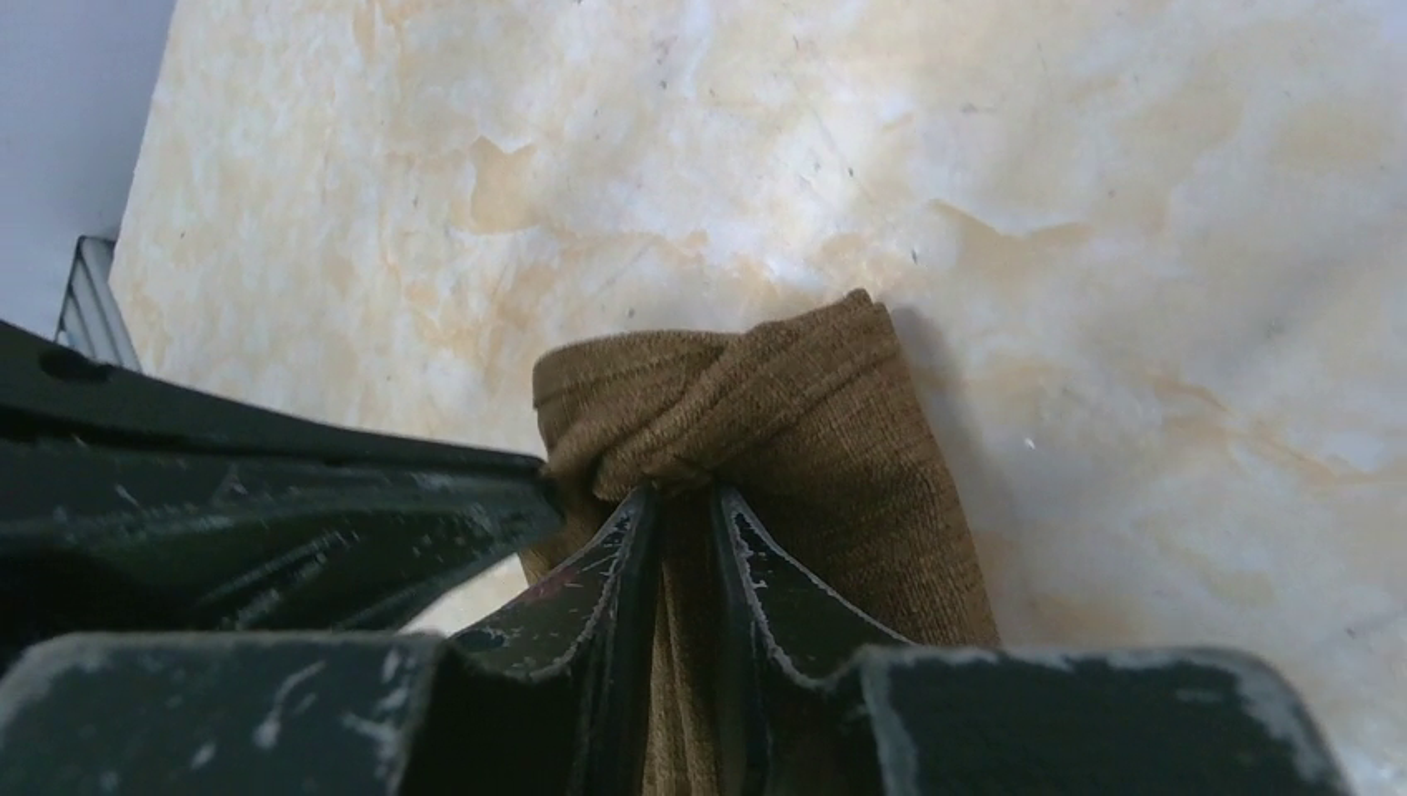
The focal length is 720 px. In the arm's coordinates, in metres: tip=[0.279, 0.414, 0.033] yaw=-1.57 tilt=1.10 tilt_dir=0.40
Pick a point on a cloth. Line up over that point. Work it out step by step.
Cloth: pixel (774, 410)
Spot straight below the gripper: (729, 499)
Offset right in the picture ≈ 0.025 m
Offset up in the picture ≈ 0.017 m
Picture right, in the arm's axes = (cos(yaw), sin(yaw)) = (cos(-1.57), sin(-1.57)) = (0.001, -1.000)
Picture up, in the arm's axes = (-sin(yaw), cos(yaw)) = (1.000, 0.001)
Move = offset right * picture right + offset up * picture up = 0.025 * (0.001, -1.000) + 0.017 * (1.000, 0.001) = (0.017, -0.025) m
Target = tip + move = (0.279, 0.414) + (0.017, -0.025) = (0.296, 0.389) m
Distance to move = sqrt(0.017^2 + (-0.025)^2) = 0.030 m
Lined up before moving (within 0.02 m)? 0.030 >= 0.02, so no
